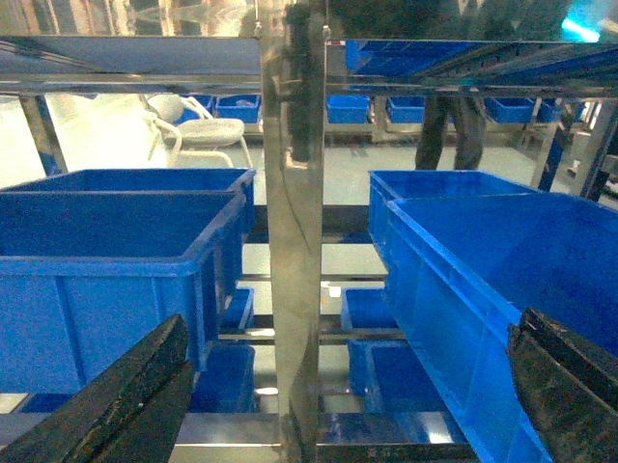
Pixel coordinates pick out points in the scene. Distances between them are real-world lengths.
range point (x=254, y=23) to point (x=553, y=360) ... 207 mm
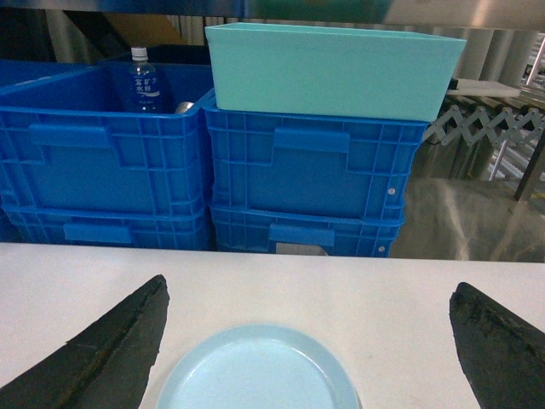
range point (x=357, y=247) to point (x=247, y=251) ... 183 mm
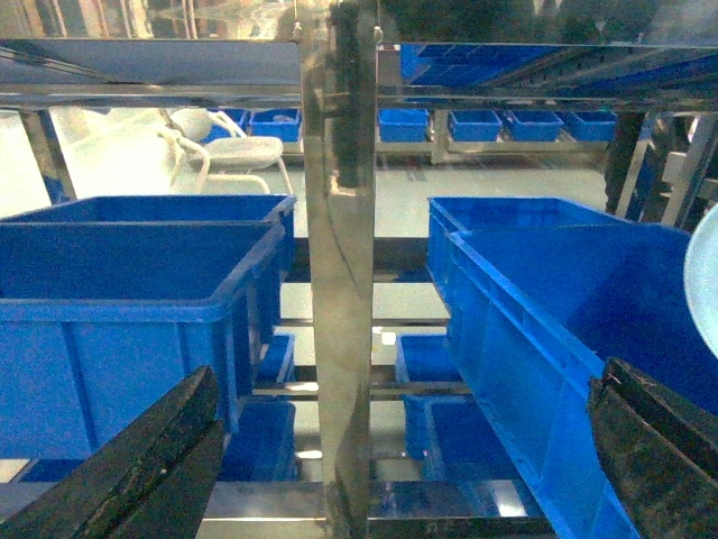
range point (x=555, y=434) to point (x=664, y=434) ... 309 mm
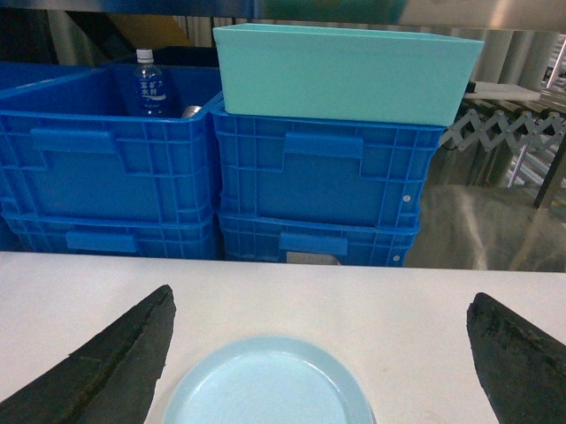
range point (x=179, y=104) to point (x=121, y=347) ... 814 mm
